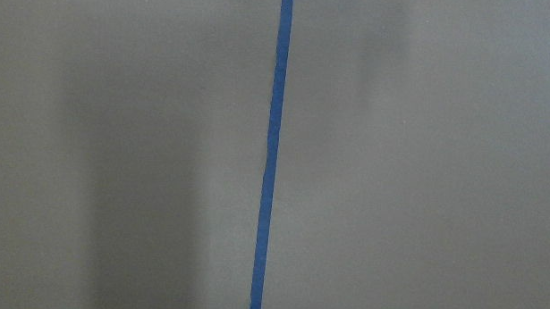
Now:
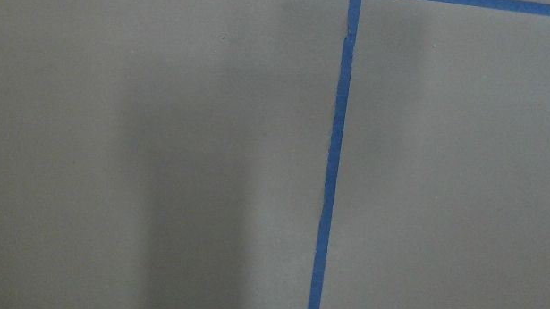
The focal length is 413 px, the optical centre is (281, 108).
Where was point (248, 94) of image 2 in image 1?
[183, 45]
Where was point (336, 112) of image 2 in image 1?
[277, 61]
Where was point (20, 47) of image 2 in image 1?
out of view
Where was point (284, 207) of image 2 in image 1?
[227, 162]
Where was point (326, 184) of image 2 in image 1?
[269, 137]
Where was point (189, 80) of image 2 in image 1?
[119, 32]
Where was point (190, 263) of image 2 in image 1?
[131, 223]
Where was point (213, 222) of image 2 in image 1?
[152, 181]
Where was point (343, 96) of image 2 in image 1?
[284, 45]
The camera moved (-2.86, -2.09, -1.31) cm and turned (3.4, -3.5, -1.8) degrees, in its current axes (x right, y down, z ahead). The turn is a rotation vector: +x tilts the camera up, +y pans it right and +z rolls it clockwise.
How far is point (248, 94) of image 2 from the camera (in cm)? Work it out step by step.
Same point in image 1: (183, 45)
Lens distortion: small
With the camera's turn undone = (183, 45) rotated by (-3.4, 3.5, 1.8) degrees = (212, 68)
Disparity in x = 212 - 248 = -36 px
Pixels from centre = 212 - 281 = -69 px
Depth = (focal length * move right - pixels from centre * move ahead) / disparity = (413 * (-2.86) - (-69) * (-1.31)) / (-36) = (-1181.18 - 90.39) / (-36) = -1271.57 / (-36) = 35.3 cm
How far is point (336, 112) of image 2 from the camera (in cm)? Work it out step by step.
Same point in image 1: (277, 61)
Lens distortion: small
With the camera's turn undone = (277, 61) rotated by (-3.4, 3.5, 1.8) degrees = (303, 86)
Disparity in x = 303 - 336 = -33 px
Pixels from centre = 303 - 281 = 22 px
Depth = (focal length * move right - pixels from centre * move ahead) / disparity = (413 * (-2.86) - 22 * (-1.31)) / (-33) = (-1181.18 - (-28.82)) / (-33) = -1152.36 / (-33) = 34.9 cm
